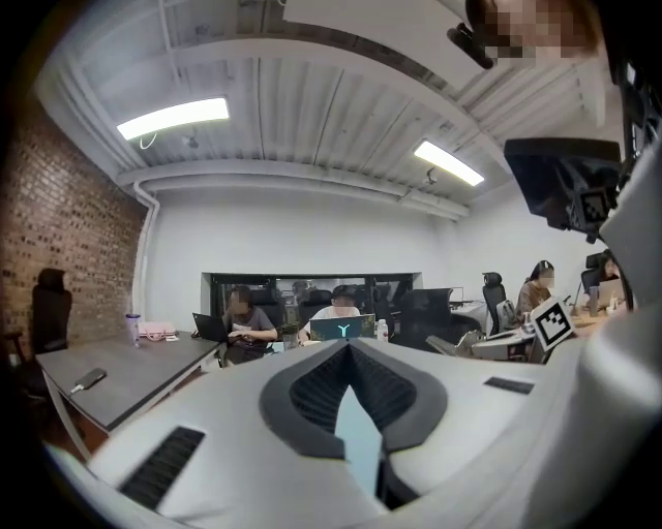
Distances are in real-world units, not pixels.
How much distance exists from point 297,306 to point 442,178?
3029mm

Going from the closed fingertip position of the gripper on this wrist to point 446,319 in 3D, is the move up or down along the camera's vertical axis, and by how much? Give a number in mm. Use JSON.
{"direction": "down", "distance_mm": 183}

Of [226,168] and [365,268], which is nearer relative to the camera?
[226,168]

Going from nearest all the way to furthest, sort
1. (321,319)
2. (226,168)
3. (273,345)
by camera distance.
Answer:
(321,319) → (273,345) → (226,168)

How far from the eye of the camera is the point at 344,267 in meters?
2.178

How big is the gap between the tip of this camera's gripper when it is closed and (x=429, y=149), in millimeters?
1649

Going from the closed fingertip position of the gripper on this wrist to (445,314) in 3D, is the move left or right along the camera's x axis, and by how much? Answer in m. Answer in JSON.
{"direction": "right", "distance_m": 0.444}

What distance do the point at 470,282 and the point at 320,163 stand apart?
10.256 ft

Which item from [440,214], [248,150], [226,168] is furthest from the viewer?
[440,214]

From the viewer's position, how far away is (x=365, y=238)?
2.327 metres

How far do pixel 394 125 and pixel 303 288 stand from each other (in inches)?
91.78

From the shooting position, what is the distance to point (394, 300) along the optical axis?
8.553ft

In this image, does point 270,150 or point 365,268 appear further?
point 365,268

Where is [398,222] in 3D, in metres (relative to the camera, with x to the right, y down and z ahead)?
(1.105, -0.683, 2.553)

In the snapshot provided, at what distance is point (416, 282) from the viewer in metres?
2.622

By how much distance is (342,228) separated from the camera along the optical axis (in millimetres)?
2243

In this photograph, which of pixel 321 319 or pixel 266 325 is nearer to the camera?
pixel 321 319

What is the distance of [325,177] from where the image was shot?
1582 millimetres

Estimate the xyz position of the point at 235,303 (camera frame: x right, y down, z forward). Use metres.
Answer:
(-0.867, 0.361, 1.205)

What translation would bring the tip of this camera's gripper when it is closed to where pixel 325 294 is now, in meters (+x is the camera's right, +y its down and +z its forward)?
(-0.111, 0.306, 1.556)

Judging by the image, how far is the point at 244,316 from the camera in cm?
125.1

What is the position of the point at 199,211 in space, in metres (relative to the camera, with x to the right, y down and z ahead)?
(-1.855, -0.695, 1.685)

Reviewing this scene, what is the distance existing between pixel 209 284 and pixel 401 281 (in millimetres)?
3004

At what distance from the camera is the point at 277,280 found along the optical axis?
80.97 inches

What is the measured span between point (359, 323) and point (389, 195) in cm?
186.7

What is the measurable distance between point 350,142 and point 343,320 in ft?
6.391

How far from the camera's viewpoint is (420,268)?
2.543 m
